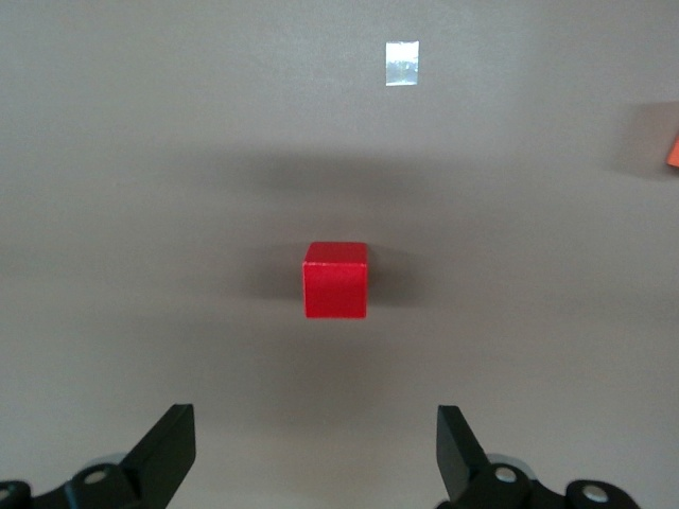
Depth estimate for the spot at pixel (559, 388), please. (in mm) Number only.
402
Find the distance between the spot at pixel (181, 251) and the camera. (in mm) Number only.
364
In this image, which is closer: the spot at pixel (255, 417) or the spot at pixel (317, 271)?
spot at pixel (317, 271)
